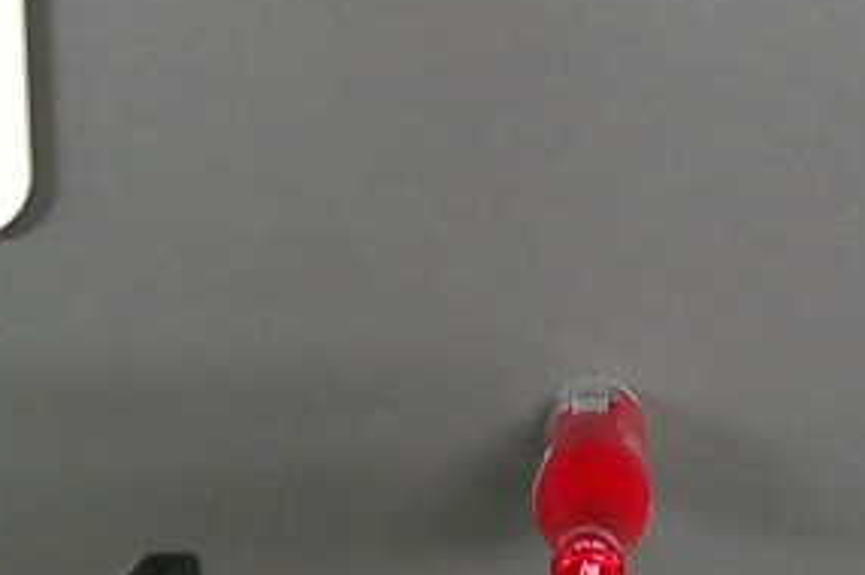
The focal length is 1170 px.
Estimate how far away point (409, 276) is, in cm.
60.9
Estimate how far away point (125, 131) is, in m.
0.60
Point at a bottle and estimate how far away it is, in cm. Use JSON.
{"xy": [588, 491], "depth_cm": 48.5}
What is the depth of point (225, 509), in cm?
62.2
